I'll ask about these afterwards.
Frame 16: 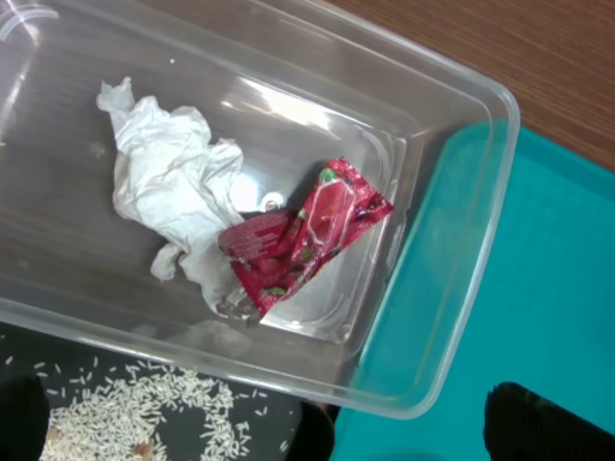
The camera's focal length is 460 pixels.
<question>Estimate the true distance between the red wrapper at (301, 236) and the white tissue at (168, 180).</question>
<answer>8.9 cm</answer>
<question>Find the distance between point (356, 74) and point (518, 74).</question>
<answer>16.5 cm</answer>
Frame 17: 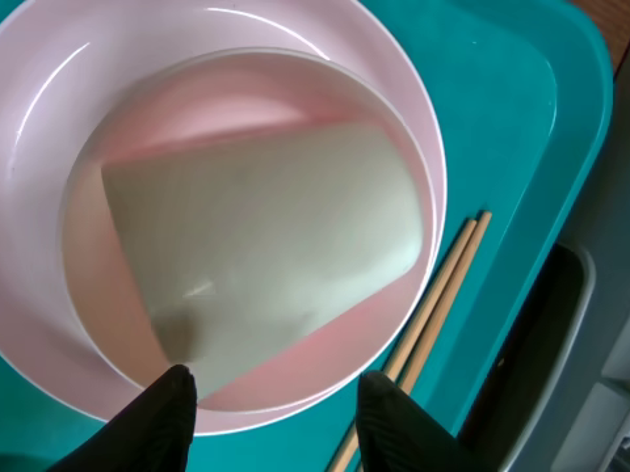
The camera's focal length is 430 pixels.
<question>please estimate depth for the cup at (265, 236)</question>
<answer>11.6 cm</answer>
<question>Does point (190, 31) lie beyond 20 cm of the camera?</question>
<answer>no</answer>
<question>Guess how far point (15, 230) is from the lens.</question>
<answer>14.4 cm</answer>
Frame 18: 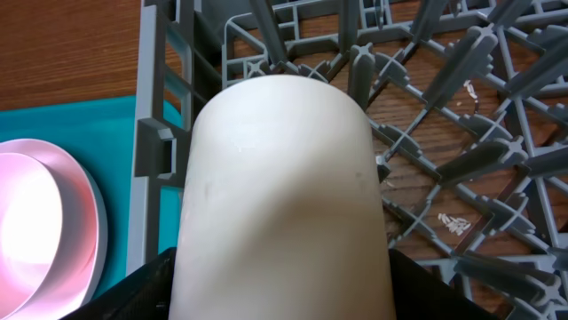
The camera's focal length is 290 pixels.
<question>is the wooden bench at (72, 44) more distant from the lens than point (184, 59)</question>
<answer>yes</answer>
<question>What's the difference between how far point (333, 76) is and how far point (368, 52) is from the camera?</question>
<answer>9.4 cm</answer>
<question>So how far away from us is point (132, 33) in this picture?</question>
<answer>28.9 cm</answer>
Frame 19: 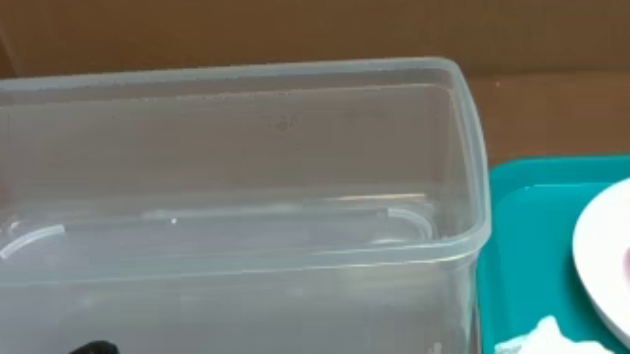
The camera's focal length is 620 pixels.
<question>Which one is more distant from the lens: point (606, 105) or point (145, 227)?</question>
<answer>point (606, 105)</answer>
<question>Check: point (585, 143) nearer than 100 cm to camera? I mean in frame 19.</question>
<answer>yes</answer>
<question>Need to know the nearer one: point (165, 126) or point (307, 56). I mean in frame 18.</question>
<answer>point (165, 126)</answer>
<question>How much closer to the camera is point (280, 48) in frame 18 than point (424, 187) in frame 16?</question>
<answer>13.3 cm</answer>
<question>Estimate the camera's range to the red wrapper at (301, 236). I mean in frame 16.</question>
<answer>29.2 cm</answer>
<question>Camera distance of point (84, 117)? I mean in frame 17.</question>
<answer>14.7 cm</answer>
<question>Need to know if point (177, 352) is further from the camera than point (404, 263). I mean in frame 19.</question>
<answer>yes</answer>
